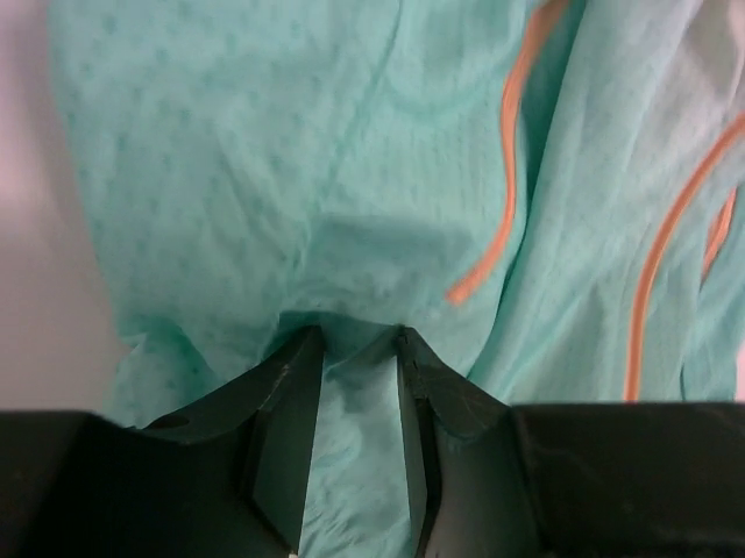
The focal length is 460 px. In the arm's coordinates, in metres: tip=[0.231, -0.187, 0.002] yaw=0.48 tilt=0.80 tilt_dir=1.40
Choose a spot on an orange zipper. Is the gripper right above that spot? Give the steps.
Orange zipper: pixel (736, 130)
Where the gripper would land: (353, 333)
Gap right in the image ~ 0.187 m
Gap up in the image ~ 0.066 m
Image right, in the arm's axes = (cos(yaw), sin(yaw)) = (cos(0.48), sin(0.48)) = (0.887, 0.462)
Image up, in the arm's axes = (-sin(yaw), cos(yaw)) = (-0.462, 0.887)
Move = gap right * image right + gap up * image up = 0.187 * (0.887, 0.462) + 0.066 * (-0.462, 0.887) = (0.135, 0.145) m
Target = tip + move = (0.231, -0.187) + (0.135, 0.145) = (0.366, -0.042) m
Distance to move = sqrt(0.135**2 + 0.145**2) = 0.198 m
Lined up (within 0.02 m)? 0.198 >= 0.02, so no
